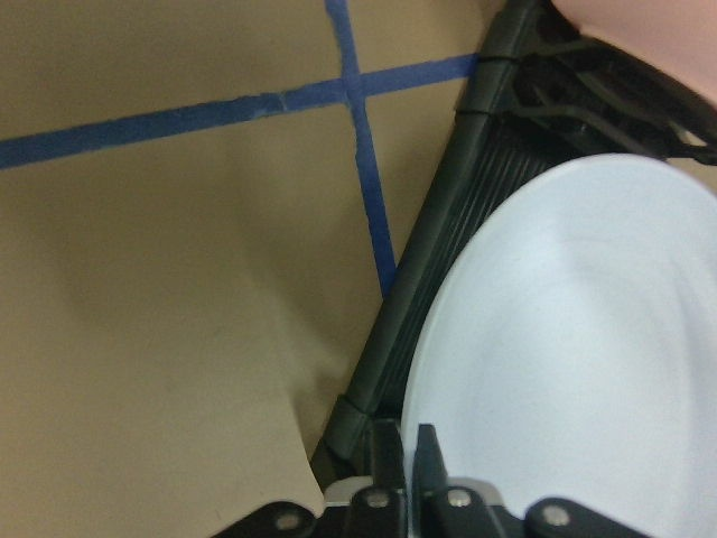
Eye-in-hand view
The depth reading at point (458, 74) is ten inches.
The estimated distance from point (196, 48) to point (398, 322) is six inches.
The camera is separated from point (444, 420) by seven inches.
